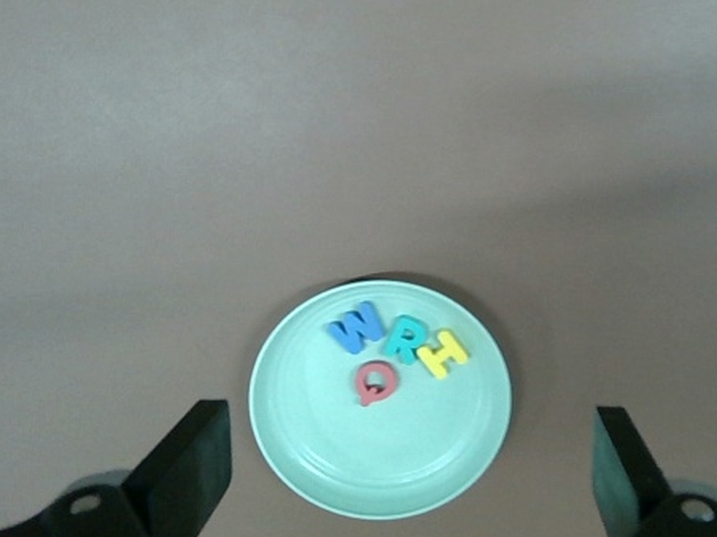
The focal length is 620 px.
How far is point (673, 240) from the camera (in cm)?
49.2
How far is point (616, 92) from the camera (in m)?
0.47
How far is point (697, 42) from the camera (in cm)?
46.6
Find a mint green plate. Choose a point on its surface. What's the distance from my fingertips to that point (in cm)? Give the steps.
Where the fingertips would meet: pixel (413, 436), depth ≈ 16.4 cm
Mint green plate: pixel (391, 458), depth ≈ 50.4 cm
Ahead = object depth - fingertip depth = 50.4 - 16.4 = 34.0 cm
Right of the fingertips ≈ -3.9 cm
Down from the fingertips ≈ 14.7 cm
Total distance = sqrt(ahead^2 + right^2 + down^2) = sqrt(34.0^2 + (-3.9)^2 + 14.7^2) = 37.2 cm
